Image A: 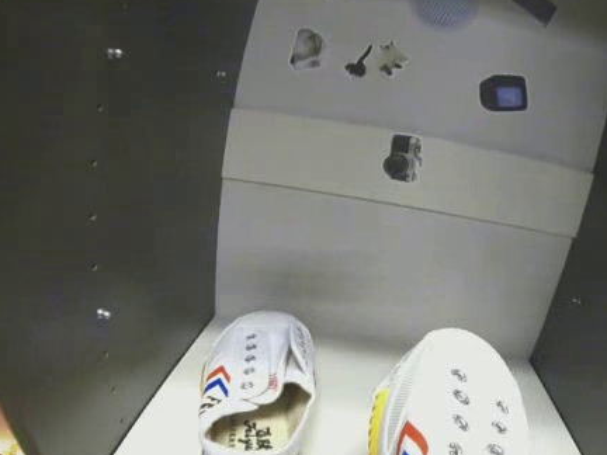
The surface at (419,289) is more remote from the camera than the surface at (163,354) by 82 mm.
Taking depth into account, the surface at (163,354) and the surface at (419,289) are 244 mm apart.
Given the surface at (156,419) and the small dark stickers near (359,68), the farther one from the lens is the small dark stickers near (359,68).
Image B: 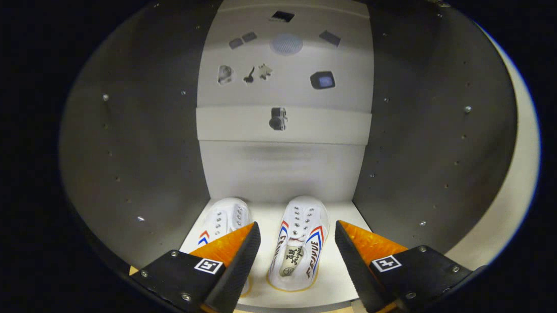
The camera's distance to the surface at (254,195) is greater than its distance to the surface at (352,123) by 70 mm.
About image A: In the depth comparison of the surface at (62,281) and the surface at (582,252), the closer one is the surface at (62,281).
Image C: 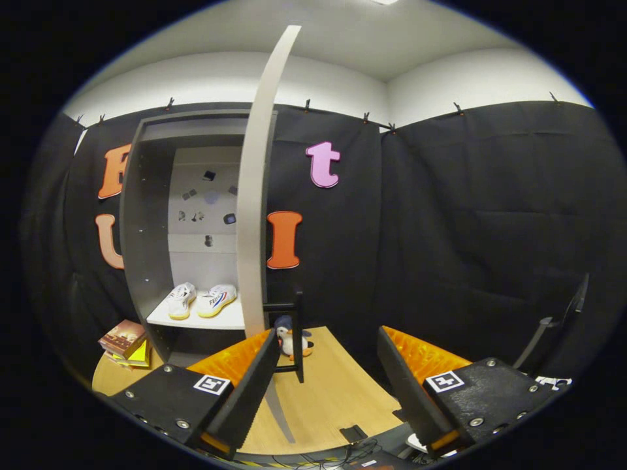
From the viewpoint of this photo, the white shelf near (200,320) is 485 mm away.
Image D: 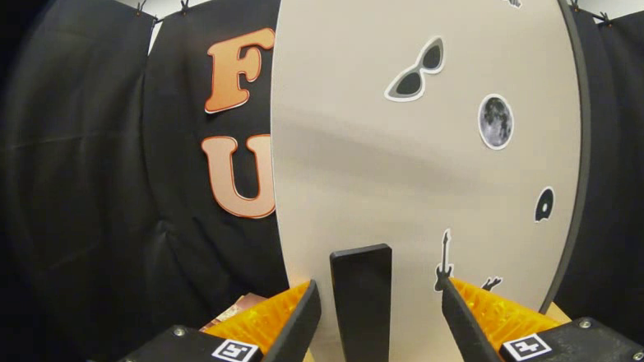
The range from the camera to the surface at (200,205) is 900 mm.
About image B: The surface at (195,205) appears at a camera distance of 289 mm.
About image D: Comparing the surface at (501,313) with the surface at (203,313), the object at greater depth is the surface at (203,313).
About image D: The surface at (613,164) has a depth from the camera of 551 mm.
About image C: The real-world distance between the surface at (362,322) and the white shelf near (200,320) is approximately 991 mm.
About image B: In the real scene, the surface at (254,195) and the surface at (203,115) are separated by 218 mm, point to point.
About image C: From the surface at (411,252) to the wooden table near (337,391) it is 806 mm.
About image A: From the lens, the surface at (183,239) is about 365 mm away.
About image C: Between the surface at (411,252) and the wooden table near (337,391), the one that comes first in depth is the wooden table near (337,391).
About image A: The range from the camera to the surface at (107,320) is 256 mm.
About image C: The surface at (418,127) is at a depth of 906 mm.
